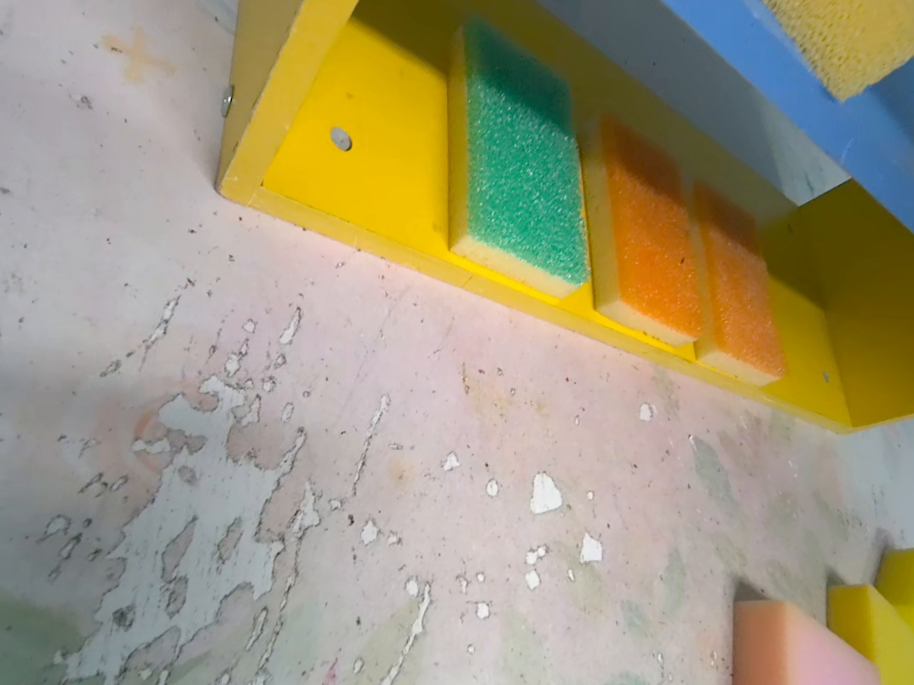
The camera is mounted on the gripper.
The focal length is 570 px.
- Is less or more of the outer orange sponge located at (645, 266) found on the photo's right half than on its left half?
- More
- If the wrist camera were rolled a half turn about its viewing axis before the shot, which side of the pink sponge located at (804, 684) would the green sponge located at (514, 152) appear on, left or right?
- Right
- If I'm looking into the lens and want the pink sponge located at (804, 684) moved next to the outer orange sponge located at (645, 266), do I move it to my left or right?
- Right
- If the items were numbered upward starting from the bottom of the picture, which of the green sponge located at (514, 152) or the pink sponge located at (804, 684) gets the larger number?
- The green sponge
